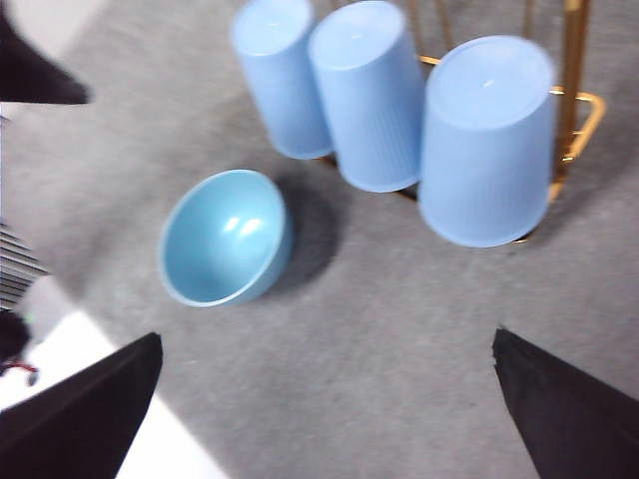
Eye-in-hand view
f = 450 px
Query: Swiping the cup away from the gripper: left or right, from the camera's view?
Result: right
Query: If this photo were printed on thin paper and viewed from the back against a light, which side would the cup be on, right or left?
Result: left
